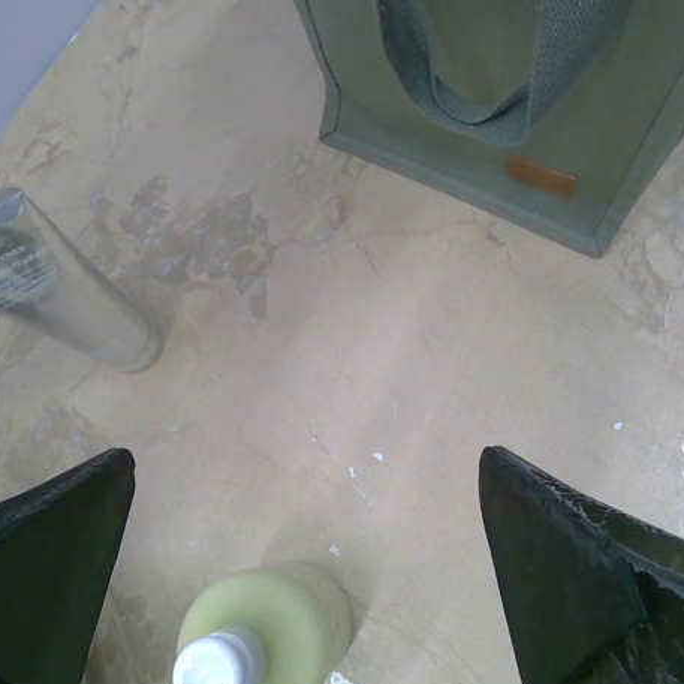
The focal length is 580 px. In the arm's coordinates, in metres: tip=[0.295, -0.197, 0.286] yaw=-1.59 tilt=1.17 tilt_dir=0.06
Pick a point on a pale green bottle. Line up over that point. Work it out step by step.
Pale green bottle: at (259, 653)
Spot straight below the gripper: (392, 525)
Error right in the picture ≈ -0.050 m
Error up in the picture ≈ -0.062 m
Picture right, in the arm's axes = (cos(yaw), sin(yaw)) = (cos(-1.59), sin(-1.59)) = (-0.019, -1.000)
Picture up, in the arm's axes = (-sin(yaw), cos(yaw)) = (1.000, -0.019)
Move = error right × picture right + error up × picture up = -0.050 × (-0.019, -1.000) + (-0.062) × (1.000, -0.019) = (-0.061, 0.051) m
New position = tip + move = (0.295, -0.197) + (-0.061, 0.051) = (0.234, -0.146) m
Distance to move = √((-0.061)² + 0.051²) = 0.080 m
Already lined up (within 0.02 m)? 0.080 ≥ 0.02, so no
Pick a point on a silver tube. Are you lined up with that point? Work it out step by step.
Silver tube: at (30, 283)
Spot straight below the gripper: (392, 525)
Error right in the picture ≈ -0.189 m
Error up in the picture ≈ 0.127 m
Picture right, in the arm's axes = (cos(yaw), sin(yaw)) = (cos(-1.59), sin(-1.59)) = (-0.019, -1.000)
Picture up, in the arm's axes = (-sin(yaw), cos(yaw)) = (1.000, -0.019)
Move = error right × picture right + error up × picture up = -0.189 × (-0.019, -1.000) + 0.127 × (1.000, -0.019) = (0.131, 0.187) m
New position = tip + move = (0.295, -0.197) + (0.131, 0.187) = (0.426, -0.010) m
Distance to move = √(0.131² + 0.187²) = 0.228 m
Lined up (within 0.02 m)? 0.228 ≥ 0.02, so no
